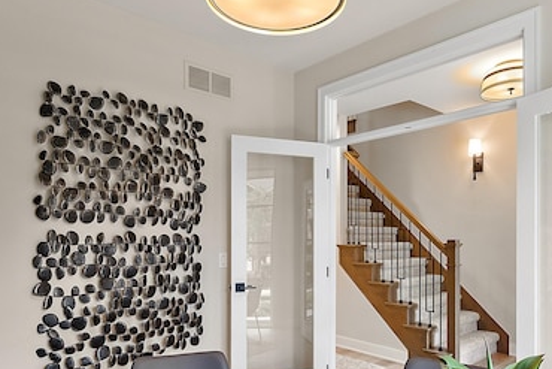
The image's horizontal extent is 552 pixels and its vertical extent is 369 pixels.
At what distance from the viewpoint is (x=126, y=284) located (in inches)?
116

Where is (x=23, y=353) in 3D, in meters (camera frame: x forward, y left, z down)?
(2.58, 1.37, 0.93)

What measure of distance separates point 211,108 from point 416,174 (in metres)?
3.11

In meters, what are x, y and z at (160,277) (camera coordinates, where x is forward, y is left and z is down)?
(3.08, 0.76, 0.62)

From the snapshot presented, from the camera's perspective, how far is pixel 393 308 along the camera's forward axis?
170 inches

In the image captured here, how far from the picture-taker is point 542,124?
2274mm

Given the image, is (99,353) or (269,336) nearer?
(99,353)

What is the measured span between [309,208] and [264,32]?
2.11 meters

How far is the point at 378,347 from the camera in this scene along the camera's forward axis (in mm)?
4792

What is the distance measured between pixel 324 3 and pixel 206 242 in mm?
2155

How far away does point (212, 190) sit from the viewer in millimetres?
3463

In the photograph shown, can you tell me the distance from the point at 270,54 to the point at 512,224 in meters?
3.02

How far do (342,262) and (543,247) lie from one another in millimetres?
2736

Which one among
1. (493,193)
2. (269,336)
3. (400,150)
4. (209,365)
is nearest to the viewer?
(209,365)

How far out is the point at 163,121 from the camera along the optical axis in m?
3.22

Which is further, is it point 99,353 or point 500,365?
point 500,365

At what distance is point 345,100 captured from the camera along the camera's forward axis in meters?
3.84

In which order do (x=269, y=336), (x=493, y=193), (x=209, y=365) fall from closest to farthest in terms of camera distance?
(x=209, y=365)
(x=269, y=336)
(x=493, y=193)

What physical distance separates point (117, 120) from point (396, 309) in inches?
117

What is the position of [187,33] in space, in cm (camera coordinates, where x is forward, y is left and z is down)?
(343, 61, -105)

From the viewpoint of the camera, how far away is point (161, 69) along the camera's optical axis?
3300 millimetres

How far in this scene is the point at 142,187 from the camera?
10.1 ft

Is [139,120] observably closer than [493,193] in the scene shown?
Yes
